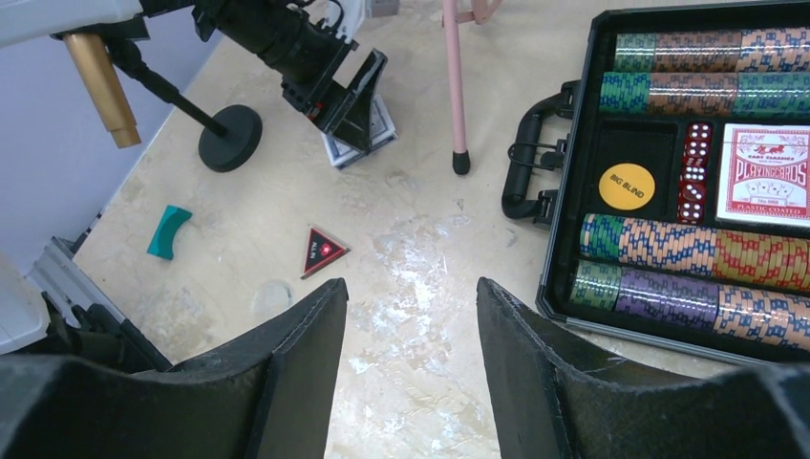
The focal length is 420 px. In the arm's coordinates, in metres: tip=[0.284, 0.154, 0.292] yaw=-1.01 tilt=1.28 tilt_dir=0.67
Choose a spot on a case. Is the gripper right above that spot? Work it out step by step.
Case: at (611, 138)
Going straight down, the gripper lands at: (515, 385)
Gap right in the picture ~ 0.124 m
Gap up in the picture ~ 0.227 m
Picture right, in the arm's axes = (cos(yaw), sin(yaw)) = (cos(-1.01), sin(-1.01)) = (0.532, -0.847)
Picture up, in the arm's axes = (-sin(yaw), cos(yaw)) = (0.847, 0.532)
Move = gap right * picture right + gap up * picture up = 0.124 * (0.532, -0.847) + 0.227 * (0.847, 0.532) = (0.258, 0.016) m
Target = tip + move = (0.284, 0.154) + (0.258, 0.016) = (0.542, 0.170) m
Distance to move = sqrt(0.258**2 + 0.016**2) = 0.258 m
Lined up (within 0.02 m)? 0.258 >= 0.02, so no
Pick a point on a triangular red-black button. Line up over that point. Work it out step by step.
Triangular red-black button: at (325, 249)
Going straight down, the gripper lands at: (515, 385)
Gap right in the picture ~ -0.204 m
Gap up in the picture ~ 0.160 m
Picture right, in the arm's axes = (cos(yaw), sin(yaw)) = (cos(-1.01), sin(-1.01)) = (0.532, -0.847)
Picture up, in the arm's axes = (-sin(yaw), cos(yaw)) = (0.847, 0.532)
Move = gap right * picture right + gap up * picture up = -0.204 * (0.532, -0.847) + 0.160 * (0.847, 0.532) = (0.027, 0.258) m
Target = tip + move = (0.284, 0.154) + (0.027, 0.258) = (0.311, 0.412) m
Distance to move = sqrt(0.027**2 + 0.258**2) = 0.259 m
Already lined up (within 0.02 m)? 0.259 >= 0.02, so no
